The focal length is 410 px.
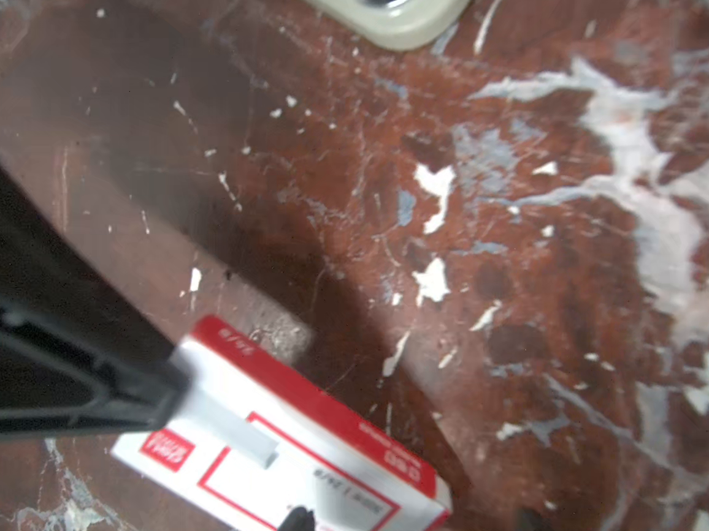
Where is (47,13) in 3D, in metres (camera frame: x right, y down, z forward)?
(-0.113, -0.089, 0.179)

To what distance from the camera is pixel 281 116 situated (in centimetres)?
13.1

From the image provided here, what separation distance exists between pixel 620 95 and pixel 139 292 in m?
0.160

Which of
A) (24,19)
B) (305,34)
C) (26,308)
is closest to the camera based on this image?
(26,308)

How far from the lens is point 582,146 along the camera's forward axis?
0.301 feet

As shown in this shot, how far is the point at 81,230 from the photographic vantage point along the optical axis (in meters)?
0.174

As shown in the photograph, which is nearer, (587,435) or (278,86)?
(587,435)

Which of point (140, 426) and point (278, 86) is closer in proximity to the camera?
point (140, 426)

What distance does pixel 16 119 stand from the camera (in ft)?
0.624

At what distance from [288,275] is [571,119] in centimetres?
8.7

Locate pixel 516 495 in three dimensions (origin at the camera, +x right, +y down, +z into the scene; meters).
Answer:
(0.042, 0.055, 0.098)

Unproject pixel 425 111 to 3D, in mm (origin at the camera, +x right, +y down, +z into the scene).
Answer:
(19, -38, 110)

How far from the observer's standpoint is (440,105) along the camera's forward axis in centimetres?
10.8

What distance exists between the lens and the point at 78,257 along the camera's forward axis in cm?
8.9

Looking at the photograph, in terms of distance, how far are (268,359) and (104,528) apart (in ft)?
0.431

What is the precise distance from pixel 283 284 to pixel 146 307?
0.059 meters

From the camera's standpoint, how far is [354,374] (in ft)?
0.394

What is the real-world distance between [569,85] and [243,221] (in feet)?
0.325

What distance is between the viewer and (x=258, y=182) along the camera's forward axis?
5.32 inches

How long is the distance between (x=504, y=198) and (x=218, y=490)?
0.097 meters

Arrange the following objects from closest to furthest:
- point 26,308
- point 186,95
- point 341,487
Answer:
point 26,308
point 341,487
point 186,95

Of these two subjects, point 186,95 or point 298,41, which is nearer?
point 298,41

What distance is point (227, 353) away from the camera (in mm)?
95
